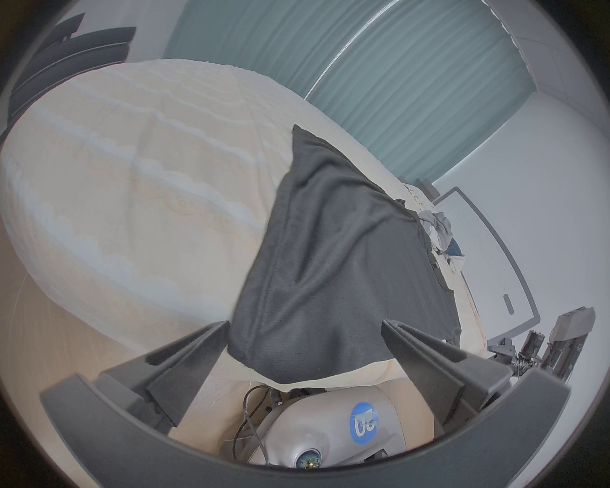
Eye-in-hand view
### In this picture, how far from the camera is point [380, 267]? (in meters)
~0.217 m.

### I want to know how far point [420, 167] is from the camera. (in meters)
~1.579 m.

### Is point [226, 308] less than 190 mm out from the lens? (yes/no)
Yes.

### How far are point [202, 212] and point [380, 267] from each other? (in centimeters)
~21.8 cm.

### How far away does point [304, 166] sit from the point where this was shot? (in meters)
~0.224 m.

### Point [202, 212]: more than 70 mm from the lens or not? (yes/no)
Yes.

